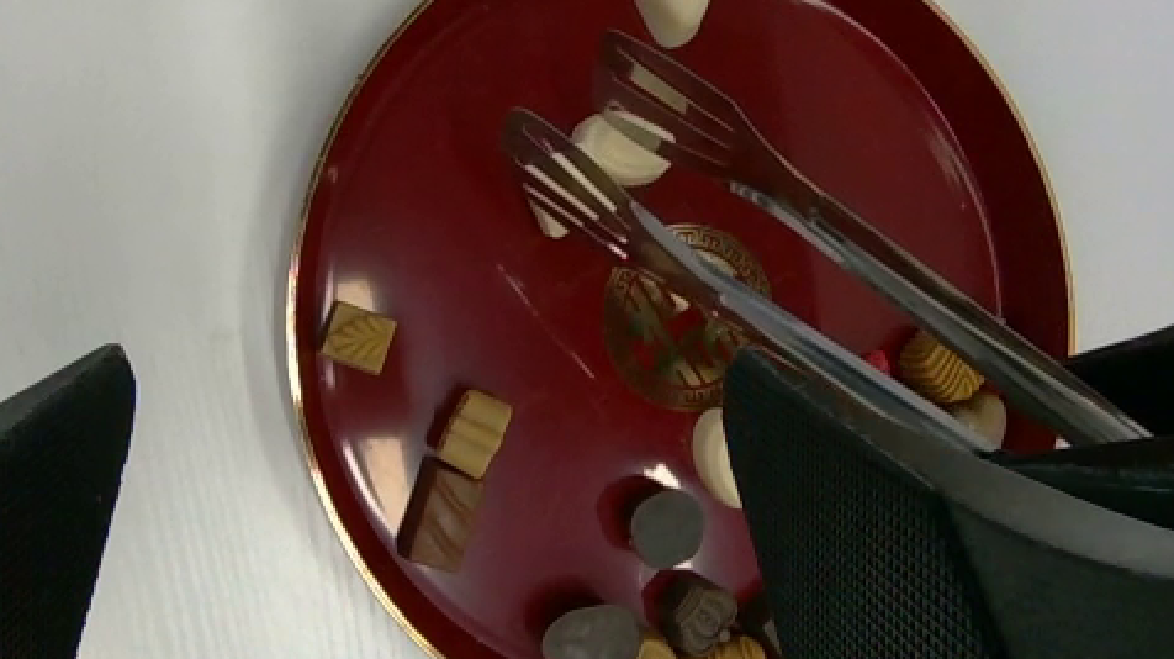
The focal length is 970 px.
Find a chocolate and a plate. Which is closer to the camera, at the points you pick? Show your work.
Chocolate: pixel (437, 524), depth ≈ 32.3 cm
Plate: pixel (844, 65), depth ≈ 38.3 cm
Comparison: 32.3 < 38.3
Closer to the camera: chocolate
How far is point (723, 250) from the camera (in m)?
0.366
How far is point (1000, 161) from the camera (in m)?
0.382
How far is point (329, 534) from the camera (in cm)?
33.4
